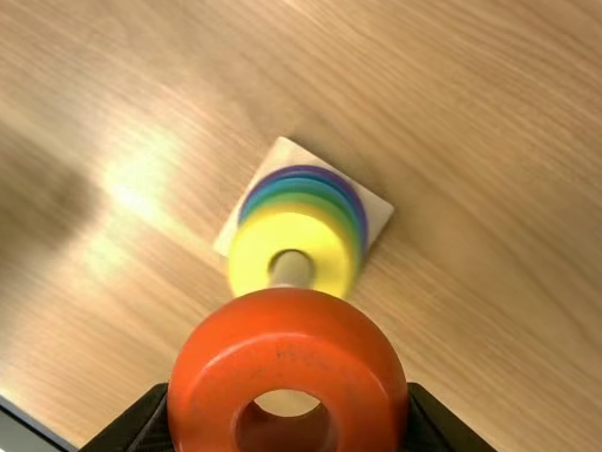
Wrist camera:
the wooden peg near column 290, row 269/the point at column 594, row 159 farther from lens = The point at column 594, row 159
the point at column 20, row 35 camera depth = 294 mm
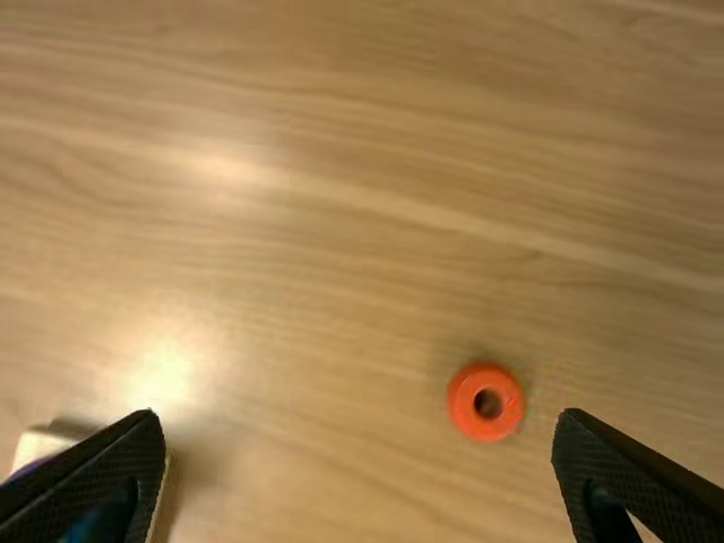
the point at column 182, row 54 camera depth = 292 mm
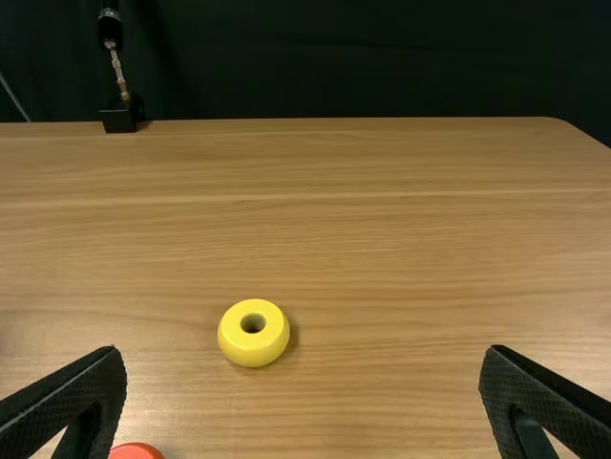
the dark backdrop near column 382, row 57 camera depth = 619 mm
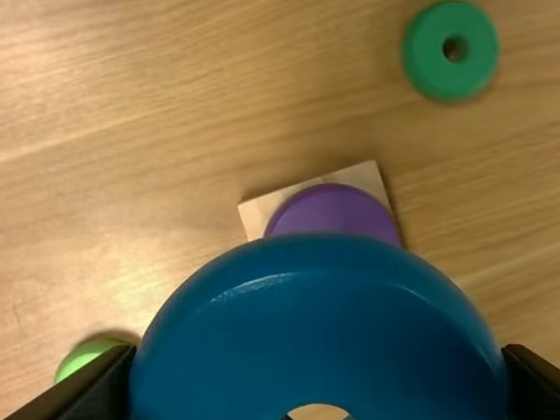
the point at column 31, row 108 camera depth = 283 mm
